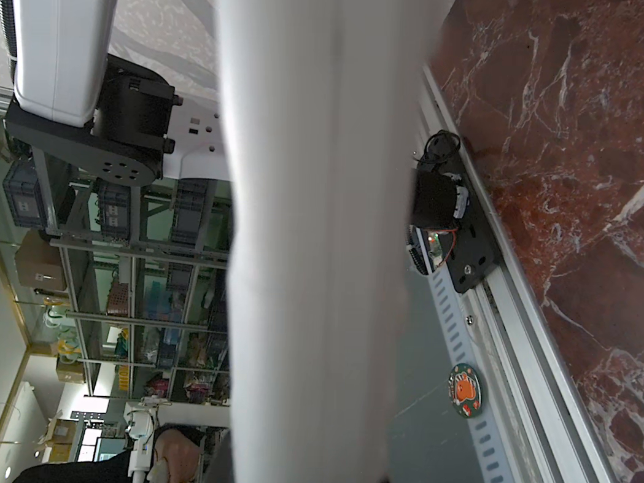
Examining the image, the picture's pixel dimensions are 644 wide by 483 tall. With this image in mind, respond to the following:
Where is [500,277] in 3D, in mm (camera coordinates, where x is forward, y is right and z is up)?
(439, 178, -32)

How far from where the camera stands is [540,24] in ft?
1.40

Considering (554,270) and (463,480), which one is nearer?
(554,270)

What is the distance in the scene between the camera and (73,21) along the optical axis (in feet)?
0.69

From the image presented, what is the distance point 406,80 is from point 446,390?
49.5cm

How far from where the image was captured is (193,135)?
0.39m

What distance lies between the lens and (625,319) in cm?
32.1

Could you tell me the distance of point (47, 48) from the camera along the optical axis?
0.740 feet

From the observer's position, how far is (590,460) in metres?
0.33

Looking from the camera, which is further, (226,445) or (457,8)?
(457,8)

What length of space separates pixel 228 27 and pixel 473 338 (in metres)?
0.46

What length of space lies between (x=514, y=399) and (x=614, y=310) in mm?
122

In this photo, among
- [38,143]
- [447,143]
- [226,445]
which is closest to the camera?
[226,445]

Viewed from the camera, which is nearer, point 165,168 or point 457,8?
point 165,168

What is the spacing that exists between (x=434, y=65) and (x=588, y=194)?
1.089 feet

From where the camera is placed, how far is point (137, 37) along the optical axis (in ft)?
2.11

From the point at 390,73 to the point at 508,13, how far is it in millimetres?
527

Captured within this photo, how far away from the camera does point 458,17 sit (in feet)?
1.86

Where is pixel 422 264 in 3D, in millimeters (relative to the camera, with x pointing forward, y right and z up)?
(566, 130, -26)

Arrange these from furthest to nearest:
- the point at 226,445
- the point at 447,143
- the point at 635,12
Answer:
the point at 447,143, the point at 635,12, the point at 226,445

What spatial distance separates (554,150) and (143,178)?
1.227 ft

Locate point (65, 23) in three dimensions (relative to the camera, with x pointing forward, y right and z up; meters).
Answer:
(0.211, -0.142, 0.112)

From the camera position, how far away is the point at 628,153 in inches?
13.04
